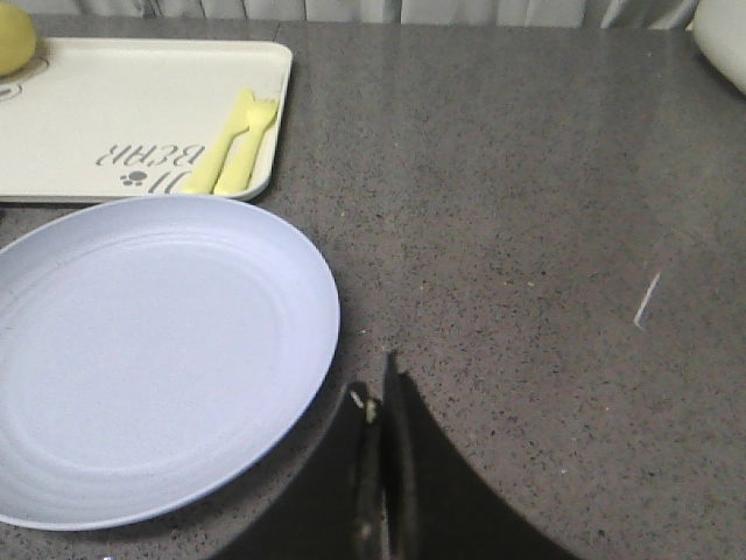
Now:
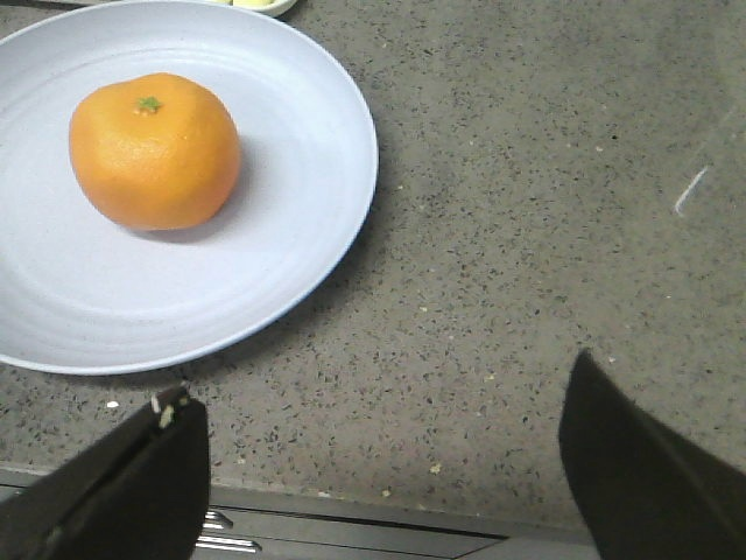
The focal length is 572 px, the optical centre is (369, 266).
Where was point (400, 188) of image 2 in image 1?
[363, 332]
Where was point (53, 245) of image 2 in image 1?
[55, 413]
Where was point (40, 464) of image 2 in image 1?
out of view
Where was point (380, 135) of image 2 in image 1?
[343, 289]
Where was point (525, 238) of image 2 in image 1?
[476, 367]
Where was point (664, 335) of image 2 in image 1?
[608, 444]
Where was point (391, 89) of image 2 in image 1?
[350, 249]
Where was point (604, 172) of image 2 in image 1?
[538, 303]
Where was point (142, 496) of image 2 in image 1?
on the gripper
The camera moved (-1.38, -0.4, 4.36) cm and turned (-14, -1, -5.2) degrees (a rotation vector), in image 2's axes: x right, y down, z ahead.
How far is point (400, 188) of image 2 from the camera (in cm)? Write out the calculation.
Same point in image 1: (363, 332)
Lens distortion: small
With the camera's turn undone = (363, 332) rotated by (14, 1, 5.2) degrees = (373, 191)
Disparity in x = 373 - 400 = -27 px
Pixels from centre = 373 - 369 = 4 px
Depth = (focal length * move right - pixels from centre * move ahead) / disparity = (572 * (-1.38) - 4 * 4.36) / (-27) = (-789.36 - 17.44) / (-27) = -806.8 / (-27) = 29.9 cm
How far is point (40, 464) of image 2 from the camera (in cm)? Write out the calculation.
Same point in image 1: out of view, so can't triangulate
Estimated depth: about 22.9 cm
